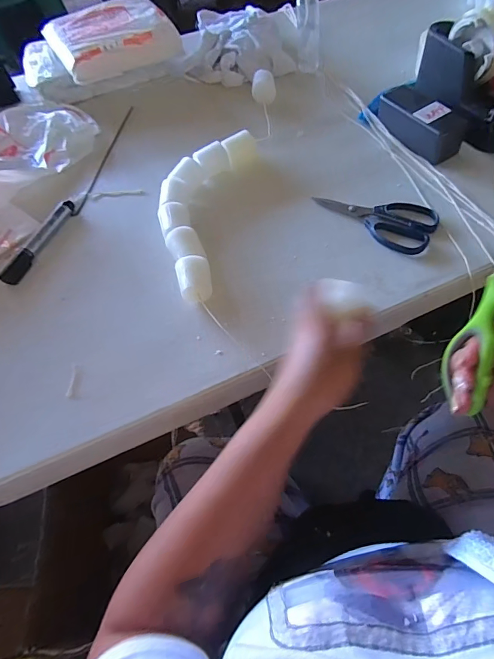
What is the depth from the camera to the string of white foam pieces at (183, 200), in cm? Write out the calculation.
Edge pixels: (243, 131), (187, 301)
True size parallel to the image plane ≈ 23.1 cm
Size in pixels = √((243 − 187)² + (301 − 131)²) = 179 px
Focal length ≈ 400 px
Depth = focal length × true size / size in pixels = 400 × 23.1 / 179 = 51.6 cm
